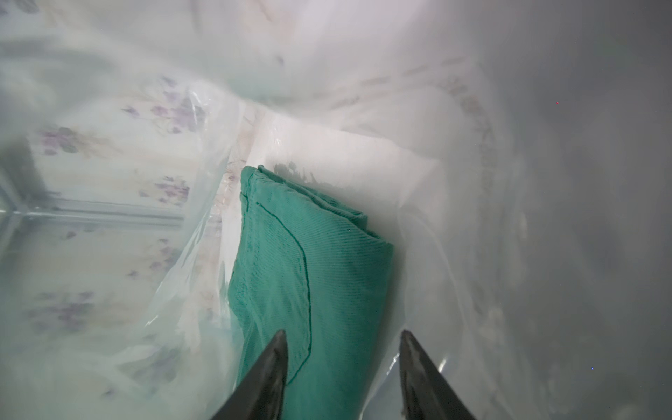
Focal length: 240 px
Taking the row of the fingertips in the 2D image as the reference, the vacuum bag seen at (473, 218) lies above it.
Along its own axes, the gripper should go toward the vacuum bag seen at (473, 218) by 2 in to the right and 2 in up.
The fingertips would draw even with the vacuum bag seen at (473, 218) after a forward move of 1 in.
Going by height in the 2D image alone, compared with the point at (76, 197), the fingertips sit lower.
